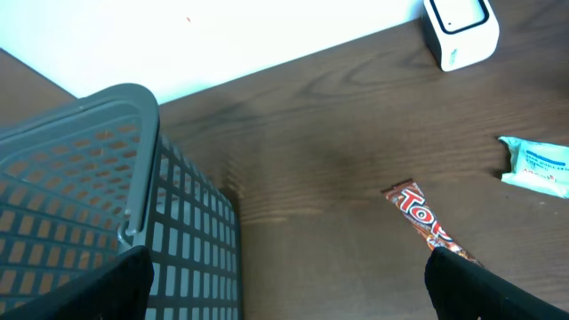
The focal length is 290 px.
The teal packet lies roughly 44.5 centimetres from the fingertips.
